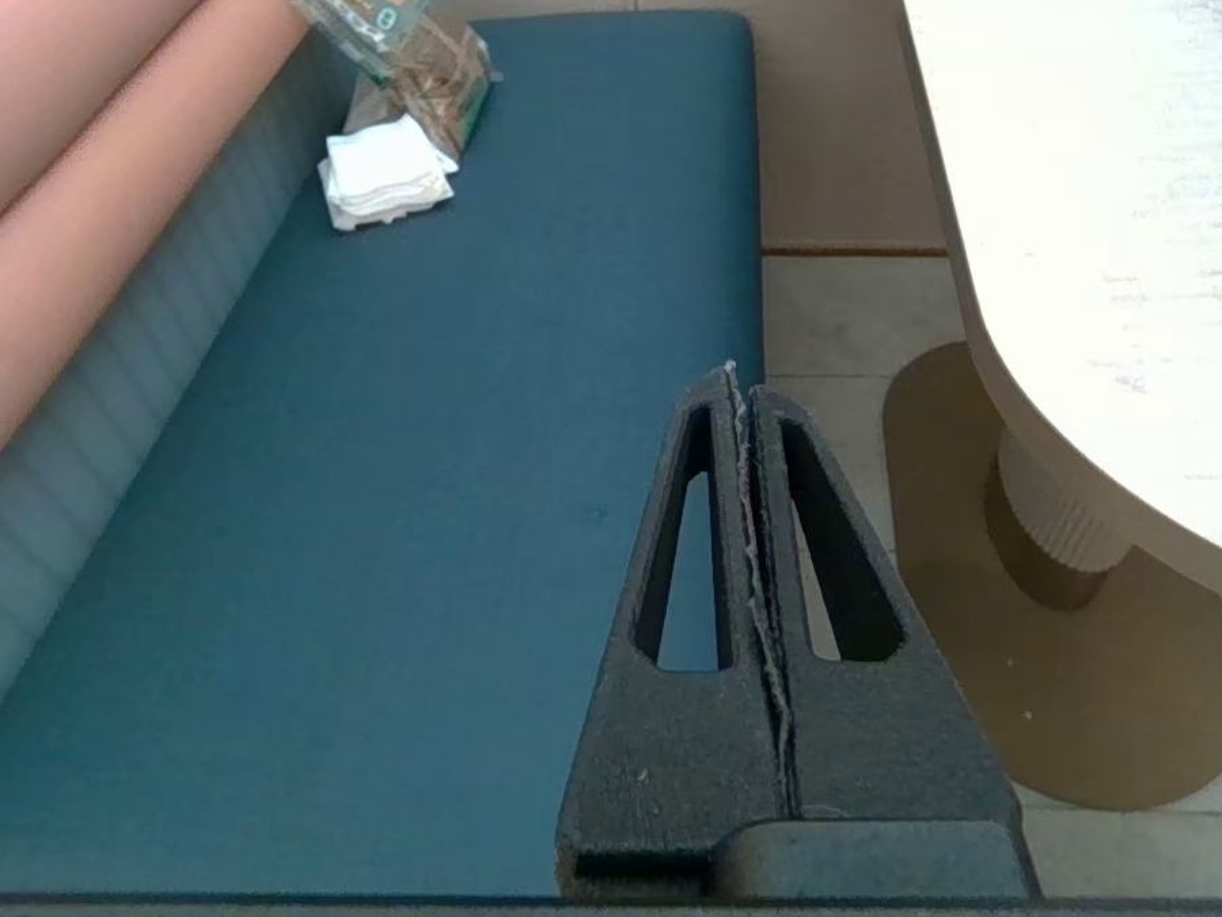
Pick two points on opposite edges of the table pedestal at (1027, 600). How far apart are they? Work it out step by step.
Real size ≈ 57.8 cm
Edge pixels: (888, 462), (1209, 780)
Apparent size = √((1209 − 888)² + (780 − 462)²) = 452 px
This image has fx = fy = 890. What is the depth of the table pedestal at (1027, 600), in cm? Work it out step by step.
Distance from the camera = focal length × real size ÷ apparent size = 890 × 57.8 ÷ 452 = 113.8 cm
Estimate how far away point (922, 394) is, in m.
1.468
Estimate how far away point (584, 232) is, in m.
1.008
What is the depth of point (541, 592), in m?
0.690
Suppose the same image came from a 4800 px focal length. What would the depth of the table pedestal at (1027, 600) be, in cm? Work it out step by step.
Distance from the camera = focal length × real size ÷ apparent size = 4800 × 57.8 ÷ 452 = 613.8 cm
